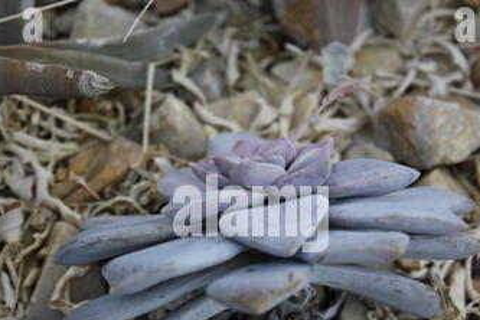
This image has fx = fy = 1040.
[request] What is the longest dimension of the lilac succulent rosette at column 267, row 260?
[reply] 14.1 centimeters
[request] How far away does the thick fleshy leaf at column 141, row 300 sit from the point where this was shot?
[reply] 34.9 centimeters
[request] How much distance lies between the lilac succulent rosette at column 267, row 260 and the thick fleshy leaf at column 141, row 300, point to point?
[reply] 4.4 centimeters
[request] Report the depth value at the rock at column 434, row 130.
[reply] 43.4 centimeters
